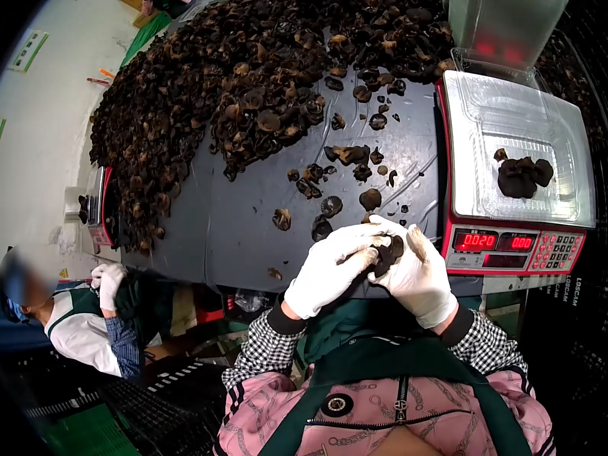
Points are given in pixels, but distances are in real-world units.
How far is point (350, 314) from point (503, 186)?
1.154 feet

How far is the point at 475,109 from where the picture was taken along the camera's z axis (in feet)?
0.73

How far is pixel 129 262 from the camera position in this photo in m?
0.66

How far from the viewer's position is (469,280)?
0.31 meters

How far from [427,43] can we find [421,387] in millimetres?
529

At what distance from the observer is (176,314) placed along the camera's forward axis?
2.793ft

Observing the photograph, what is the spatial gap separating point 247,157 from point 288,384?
417 millimetres

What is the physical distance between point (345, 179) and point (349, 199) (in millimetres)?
37

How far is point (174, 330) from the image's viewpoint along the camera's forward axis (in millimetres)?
833

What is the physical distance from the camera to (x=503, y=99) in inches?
7.94

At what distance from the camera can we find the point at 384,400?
17.8 centimetres

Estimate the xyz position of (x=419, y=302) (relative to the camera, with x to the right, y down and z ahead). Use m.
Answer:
(0.151, 0.100, 0.272)

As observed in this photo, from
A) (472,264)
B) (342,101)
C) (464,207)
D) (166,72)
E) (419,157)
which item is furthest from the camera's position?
(166,72)

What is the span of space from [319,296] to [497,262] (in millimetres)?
276

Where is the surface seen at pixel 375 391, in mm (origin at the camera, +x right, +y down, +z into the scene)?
(70, 171, 189)

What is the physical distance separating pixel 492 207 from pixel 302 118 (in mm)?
341

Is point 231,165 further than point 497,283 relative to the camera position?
Yes

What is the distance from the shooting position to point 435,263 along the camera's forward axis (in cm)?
25.8

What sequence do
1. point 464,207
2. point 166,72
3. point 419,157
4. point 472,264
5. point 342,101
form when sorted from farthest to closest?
1. point 166,72
2. point 342,101
3. point 419,157
4. point 472,264
5. point 464,207

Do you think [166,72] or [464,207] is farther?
[166,72]

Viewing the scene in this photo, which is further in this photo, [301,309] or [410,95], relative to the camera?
[410,95]

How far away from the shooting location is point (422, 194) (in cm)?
34.9

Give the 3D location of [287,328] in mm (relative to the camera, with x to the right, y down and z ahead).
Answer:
(-26, 144, 314)
